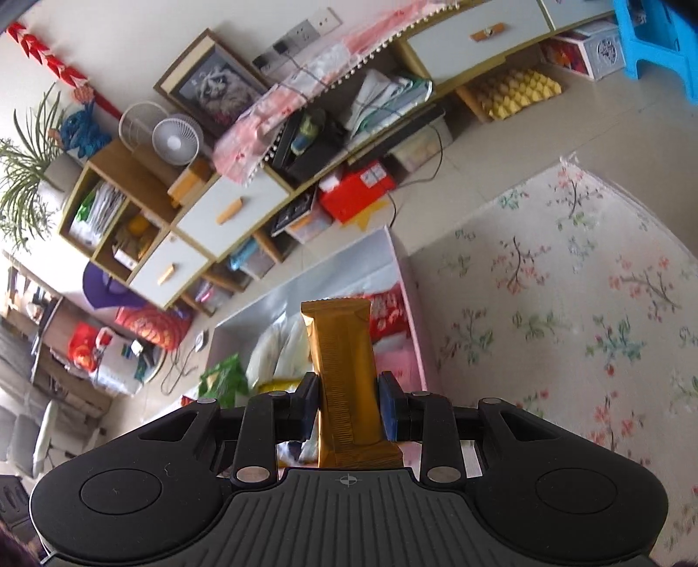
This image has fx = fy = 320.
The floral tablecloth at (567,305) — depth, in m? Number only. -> 0.191
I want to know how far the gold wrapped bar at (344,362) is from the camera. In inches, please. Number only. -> 5.6
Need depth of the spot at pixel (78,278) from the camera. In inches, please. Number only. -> 51.8
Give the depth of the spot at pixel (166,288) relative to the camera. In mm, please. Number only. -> 1149
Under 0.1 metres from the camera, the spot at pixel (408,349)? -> nope
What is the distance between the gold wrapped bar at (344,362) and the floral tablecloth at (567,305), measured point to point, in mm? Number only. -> 163
